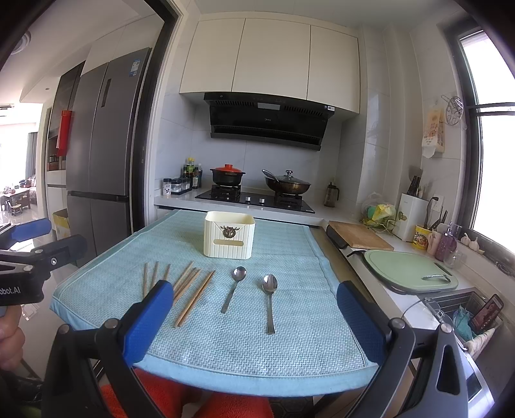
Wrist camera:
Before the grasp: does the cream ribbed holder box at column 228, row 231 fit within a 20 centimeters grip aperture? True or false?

true

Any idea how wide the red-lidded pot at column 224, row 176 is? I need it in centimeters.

about 20.4 centimeters

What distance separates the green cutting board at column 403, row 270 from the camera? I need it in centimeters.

about 48.4 centimeters

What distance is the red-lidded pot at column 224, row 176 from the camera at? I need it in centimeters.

about 129.2 centimeters

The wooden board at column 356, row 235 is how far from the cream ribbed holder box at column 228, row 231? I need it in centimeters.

about 54.4 centimeters

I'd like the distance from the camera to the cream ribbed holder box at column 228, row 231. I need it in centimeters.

about 60.9 centimeters

